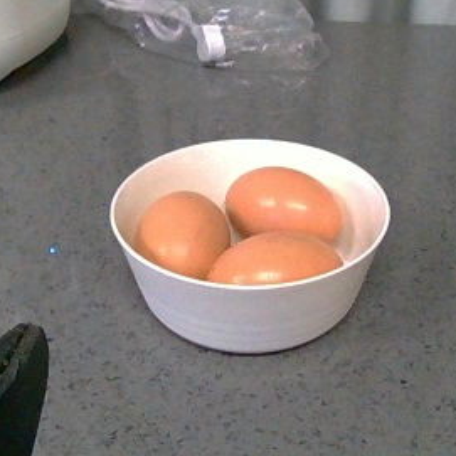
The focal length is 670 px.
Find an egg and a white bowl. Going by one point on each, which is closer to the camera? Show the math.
Egg: pixel (273, 197), depth: about 30.7 cm
White bowl: pixel (216, 315), depth: about 25.4 cm
Depths: 25.4 < 30.7
Closer to the camera: white bowl
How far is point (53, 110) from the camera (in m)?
0.488
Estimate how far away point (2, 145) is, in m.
0.439
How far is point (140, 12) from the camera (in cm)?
64.2
